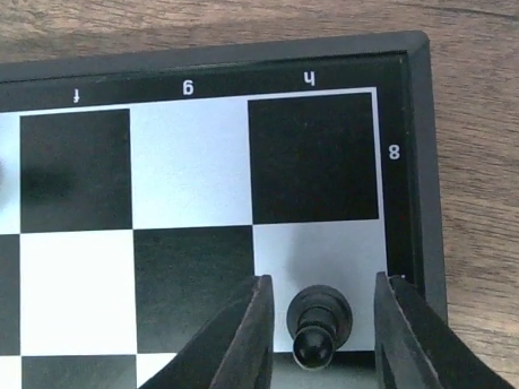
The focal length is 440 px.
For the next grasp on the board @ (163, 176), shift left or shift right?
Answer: Left.
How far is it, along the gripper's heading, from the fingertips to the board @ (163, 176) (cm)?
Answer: 2.7 centimetres.
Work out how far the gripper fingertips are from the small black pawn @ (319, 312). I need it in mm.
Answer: 7 millimetres.
